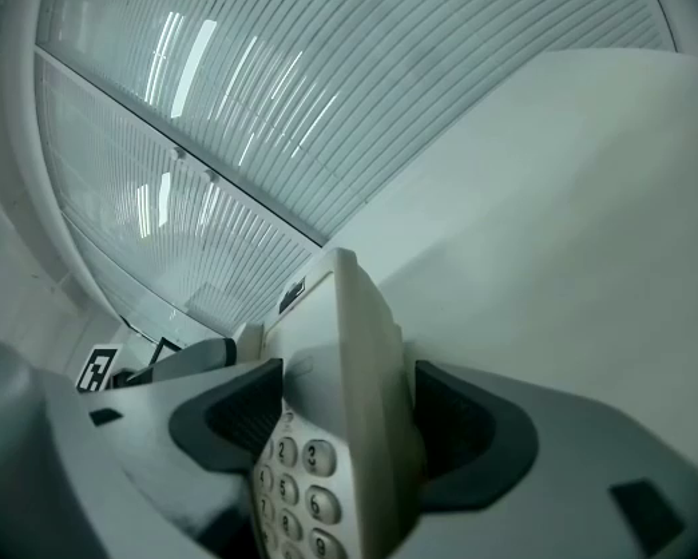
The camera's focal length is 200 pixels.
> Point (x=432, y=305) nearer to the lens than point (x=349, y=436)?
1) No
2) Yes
1) No
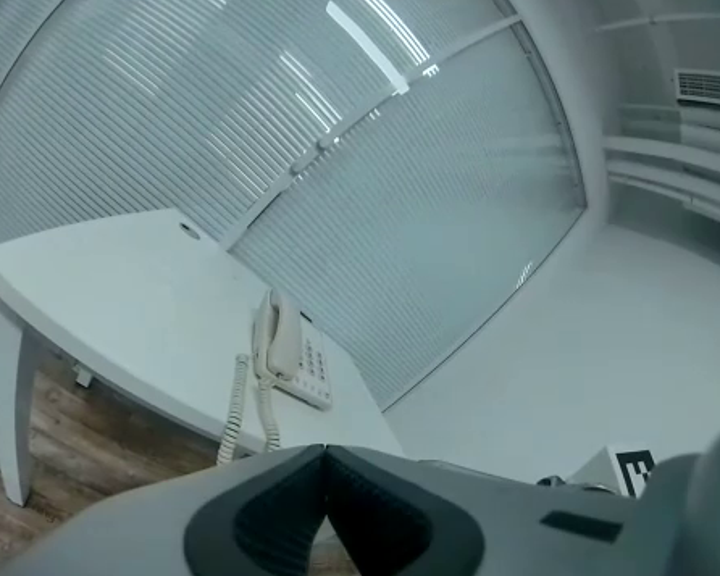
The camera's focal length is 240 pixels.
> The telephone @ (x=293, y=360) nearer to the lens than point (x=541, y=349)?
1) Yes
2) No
1) Yes
